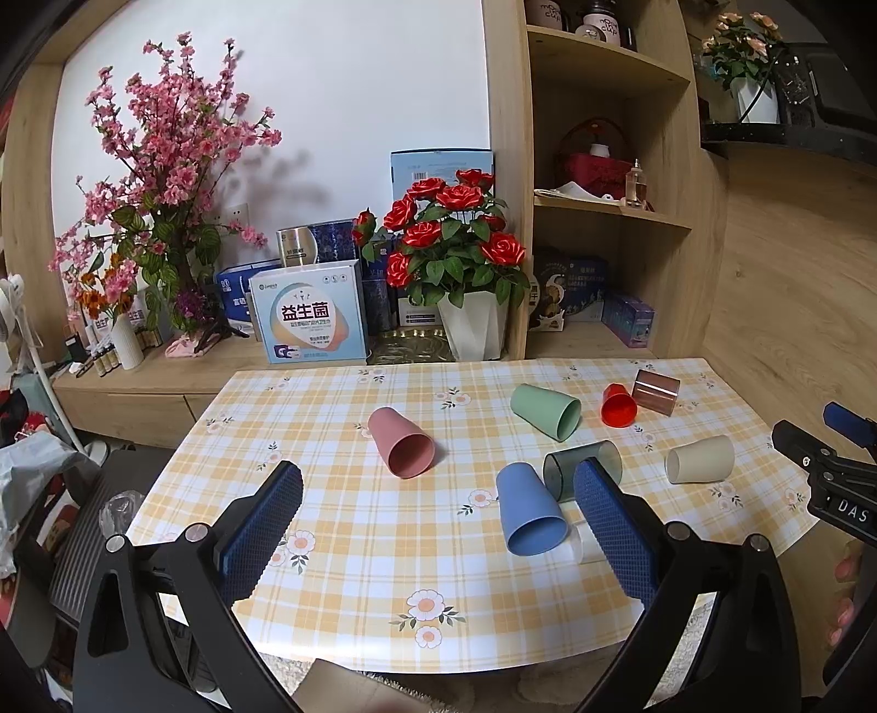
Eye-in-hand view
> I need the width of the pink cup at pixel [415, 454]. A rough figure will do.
6 centimeters
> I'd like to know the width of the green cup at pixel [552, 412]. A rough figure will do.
6 centimeters
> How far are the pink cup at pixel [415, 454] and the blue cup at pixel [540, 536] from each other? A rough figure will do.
21 centimeters
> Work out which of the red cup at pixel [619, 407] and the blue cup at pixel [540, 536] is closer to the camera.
the blue cup
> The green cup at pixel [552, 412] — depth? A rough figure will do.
48 centimeters
